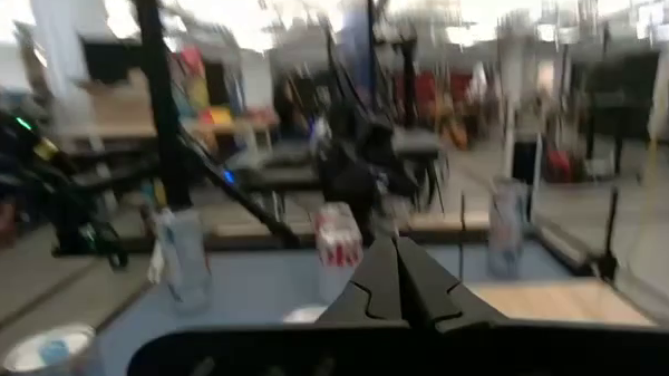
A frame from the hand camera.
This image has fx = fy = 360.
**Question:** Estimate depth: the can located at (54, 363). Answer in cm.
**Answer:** Seen from the camera, the can located at (54, 363) lies at a depth of 25.4 centimetres.

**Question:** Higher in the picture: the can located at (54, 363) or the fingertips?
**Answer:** The fingertips are higher in the picture.

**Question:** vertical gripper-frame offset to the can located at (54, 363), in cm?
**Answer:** From the hand camera's perspective, the can located at (54, 363) is offset from the gripper centerline by 14.7 centimetres down.

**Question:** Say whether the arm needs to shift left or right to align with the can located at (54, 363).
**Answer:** Relative to the gripper, the can located at (54, 363) is on the left.

